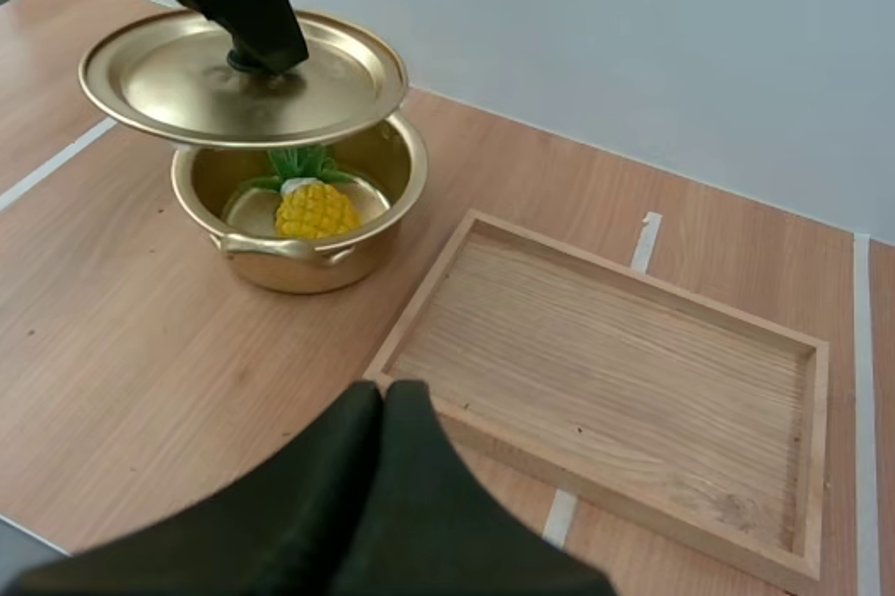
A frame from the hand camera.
Sharing only one half of the picture, left or right, which half would mostly show the pineapple?
left

Which vertical edge of the picture, left or right, is nearest to the pineapple?
left

